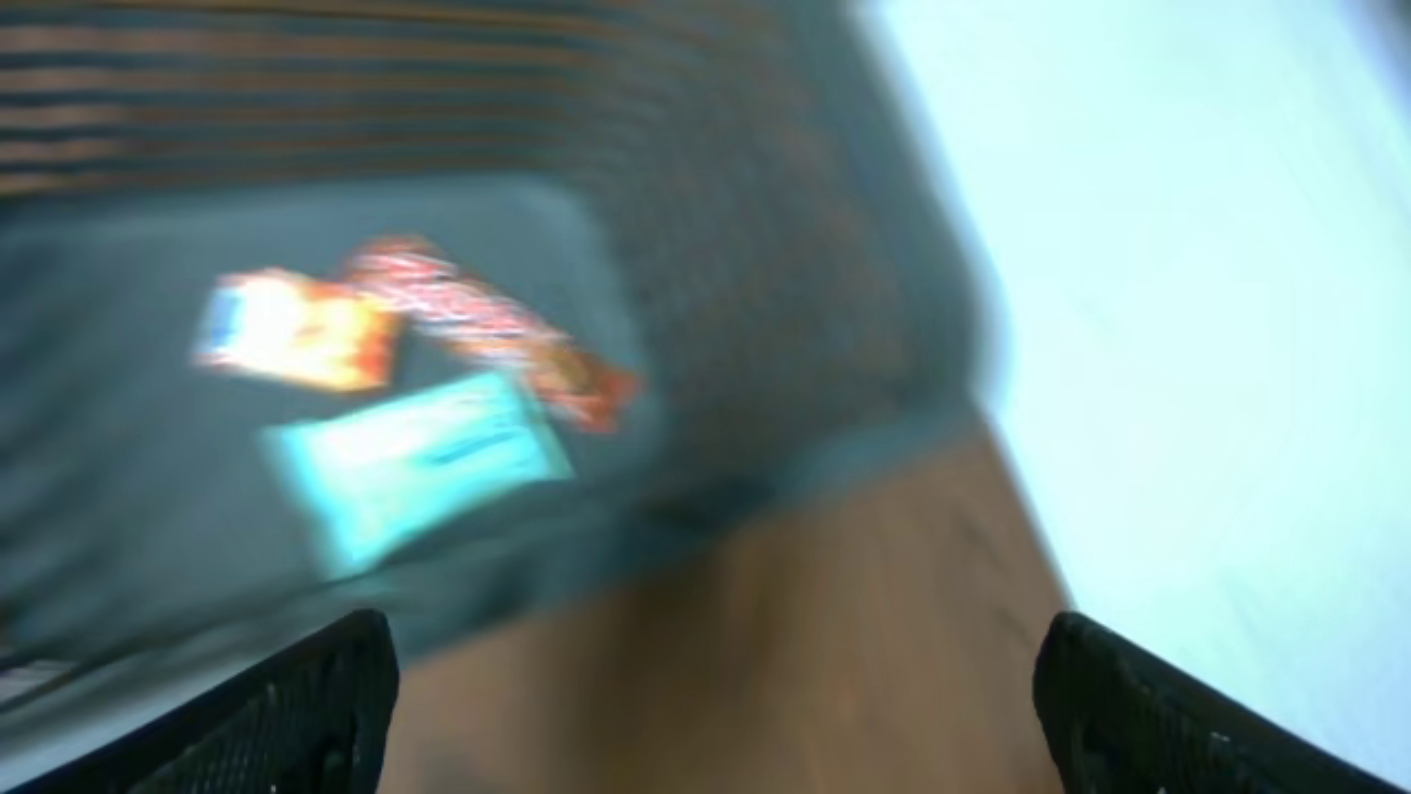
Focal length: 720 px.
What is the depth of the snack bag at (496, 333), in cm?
43.9
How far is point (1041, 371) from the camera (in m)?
0.661
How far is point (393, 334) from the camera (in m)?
0.421
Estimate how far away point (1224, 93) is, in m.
0.507
